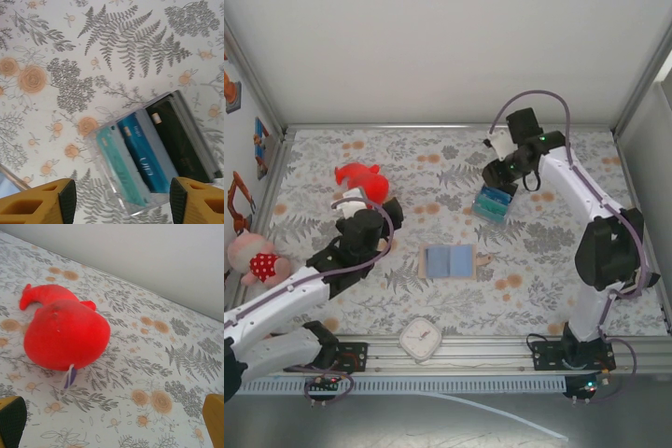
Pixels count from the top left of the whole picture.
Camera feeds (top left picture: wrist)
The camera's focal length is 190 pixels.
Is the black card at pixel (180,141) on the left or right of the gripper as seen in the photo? Going by the photo, right.
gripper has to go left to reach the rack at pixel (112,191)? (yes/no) Yes.
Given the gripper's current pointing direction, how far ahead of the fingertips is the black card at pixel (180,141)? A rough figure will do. It's 0.09 metres.
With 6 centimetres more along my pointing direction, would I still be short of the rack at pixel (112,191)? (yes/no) Yes.
